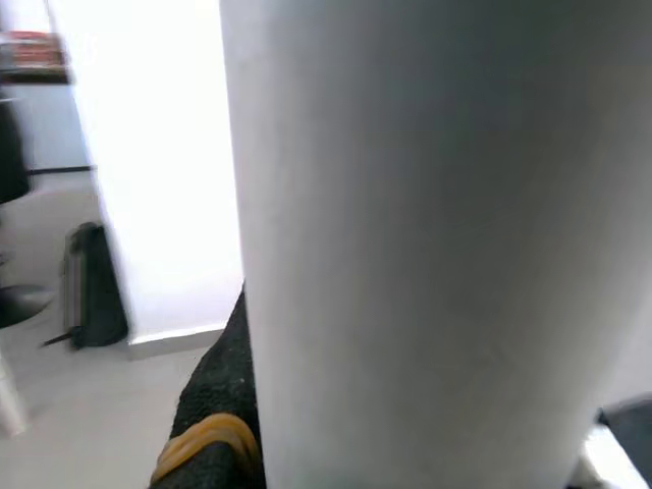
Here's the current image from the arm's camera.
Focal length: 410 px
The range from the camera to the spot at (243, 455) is 62 mm.
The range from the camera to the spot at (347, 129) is 44 mm.
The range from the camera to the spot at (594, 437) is 64 mm.
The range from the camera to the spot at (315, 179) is 47 mm.
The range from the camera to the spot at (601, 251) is 45 mm.
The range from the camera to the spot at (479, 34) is 38 mm.
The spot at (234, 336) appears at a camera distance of 73 mm.
